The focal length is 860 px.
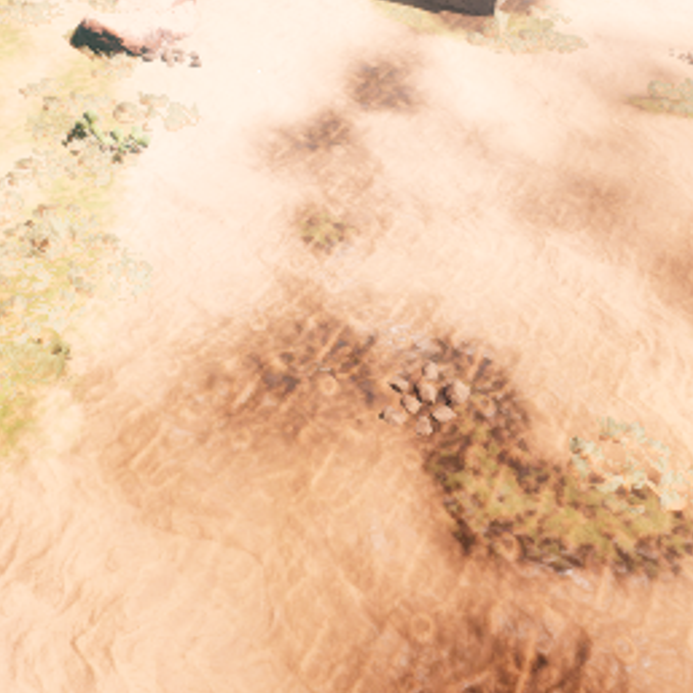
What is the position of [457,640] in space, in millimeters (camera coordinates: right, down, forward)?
(731, 1864, 6441)

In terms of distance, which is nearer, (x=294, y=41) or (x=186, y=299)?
(x=186, y=299)

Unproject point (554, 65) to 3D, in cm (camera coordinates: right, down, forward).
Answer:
(354, -478, 1401)

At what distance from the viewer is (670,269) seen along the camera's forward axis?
32.5ft

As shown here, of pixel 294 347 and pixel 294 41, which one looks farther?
pixel 294 41

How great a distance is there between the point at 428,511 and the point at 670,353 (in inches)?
131

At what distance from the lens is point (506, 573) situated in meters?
6.86

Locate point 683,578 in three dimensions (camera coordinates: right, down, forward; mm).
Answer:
(2490, 1611, 7082)

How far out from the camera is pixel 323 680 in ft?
20.0

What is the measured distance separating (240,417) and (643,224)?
5821 mm

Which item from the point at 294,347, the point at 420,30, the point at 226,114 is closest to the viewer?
the point at 294,347

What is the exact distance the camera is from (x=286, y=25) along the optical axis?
13857 mm

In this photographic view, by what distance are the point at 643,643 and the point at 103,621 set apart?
367 centimetres

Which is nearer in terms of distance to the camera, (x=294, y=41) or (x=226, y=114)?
(x=226, y=114)

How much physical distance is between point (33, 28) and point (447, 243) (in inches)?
296

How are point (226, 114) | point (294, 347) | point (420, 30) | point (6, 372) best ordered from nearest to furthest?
point (6, 372) → point (294, 347) → point (226, 114) → point (420, 30)

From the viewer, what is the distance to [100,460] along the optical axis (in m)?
6.99

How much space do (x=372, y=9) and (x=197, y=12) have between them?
10.9 feet

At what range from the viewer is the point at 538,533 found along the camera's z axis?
717 cm

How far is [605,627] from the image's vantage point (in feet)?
22.0

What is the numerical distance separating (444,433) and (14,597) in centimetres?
354

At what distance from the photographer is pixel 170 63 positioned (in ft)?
39.6

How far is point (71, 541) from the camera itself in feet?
21.3
